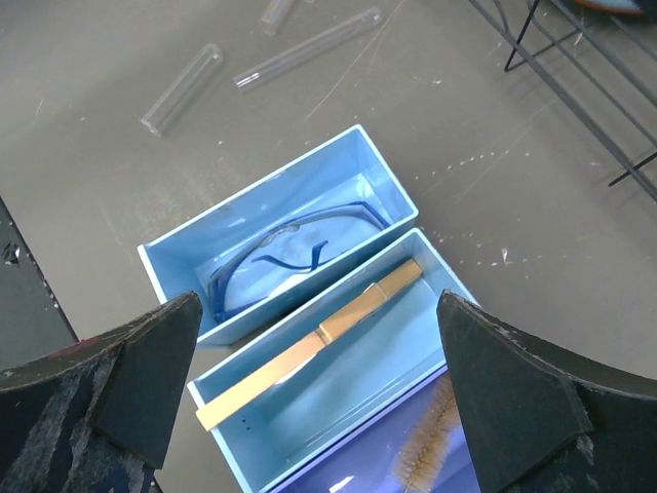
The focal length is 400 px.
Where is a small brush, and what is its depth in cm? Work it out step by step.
Pixel: (423, 454)
Edge pixels: (415, 427), (448, 443)
Size in pixels = √((448 − 415)² + (443 − 427)²) = 37 px
True size ≈ 2.2 cm
Distance = focal length × true size ÷ size in pixels = 400 × 2.2 ÷ 37 = 23.8 cm
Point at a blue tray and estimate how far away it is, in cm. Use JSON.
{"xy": [391, 351], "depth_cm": 29.5}
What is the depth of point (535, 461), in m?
0.082
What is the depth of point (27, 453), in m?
0.063
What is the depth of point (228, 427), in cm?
23.9
